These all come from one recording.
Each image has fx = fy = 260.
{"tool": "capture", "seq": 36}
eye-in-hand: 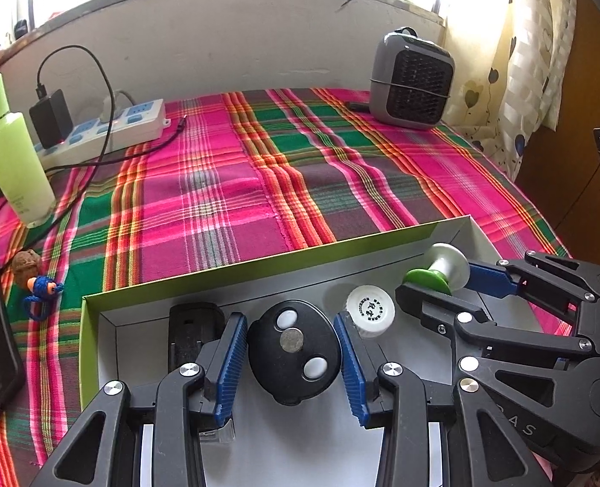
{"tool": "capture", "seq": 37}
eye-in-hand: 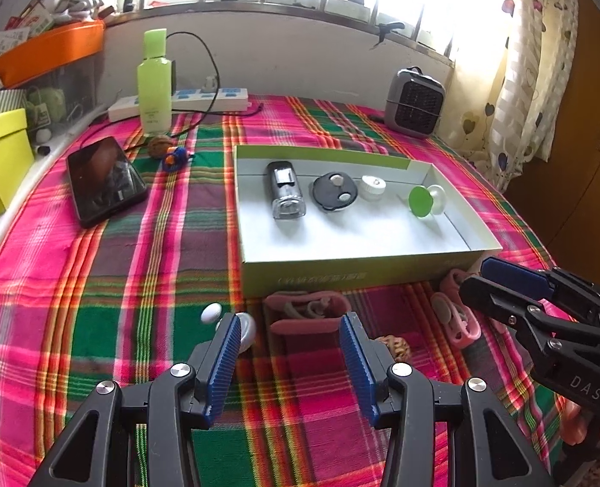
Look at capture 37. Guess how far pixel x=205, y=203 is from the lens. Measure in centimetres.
Approximately 22 cm.
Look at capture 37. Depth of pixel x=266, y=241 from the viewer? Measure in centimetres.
The camera is 20 cm from pixel x=266, y=241.
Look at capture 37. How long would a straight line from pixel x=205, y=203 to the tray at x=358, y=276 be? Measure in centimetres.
It's about 14 cm.
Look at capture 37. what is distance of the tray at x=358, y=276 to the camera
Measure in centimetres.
It's about 17 cm away.
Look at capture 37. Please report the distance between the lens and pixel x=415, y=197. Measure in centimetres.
Depth: 25 cm.
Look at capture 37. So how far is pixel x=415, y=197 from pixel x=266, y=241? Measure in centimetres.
Straight line: 16 cm.
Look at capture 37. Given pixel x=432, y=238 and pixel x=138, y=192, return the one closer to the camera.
That's pixel x=138, y=192.
